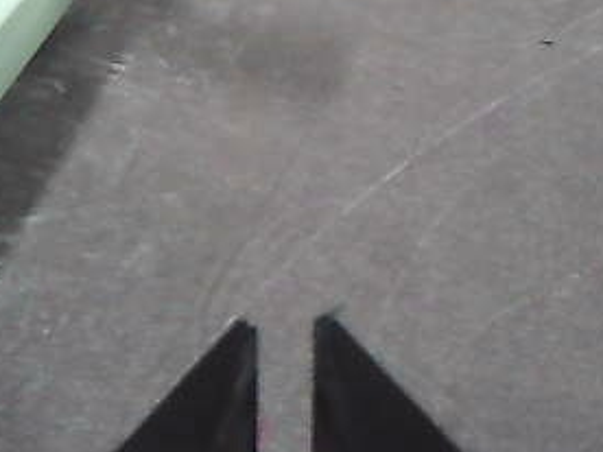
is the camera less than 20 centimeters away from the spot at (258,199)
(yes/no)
no
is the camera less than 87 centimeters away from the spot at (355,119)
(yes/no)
yes
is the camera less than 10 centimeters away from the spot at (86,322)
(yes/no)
no
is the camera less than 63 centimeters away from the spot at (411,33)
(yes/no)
yes
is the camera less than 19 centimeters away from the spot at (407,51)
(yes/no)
no
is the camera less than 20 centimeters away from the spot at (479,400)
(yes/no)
no
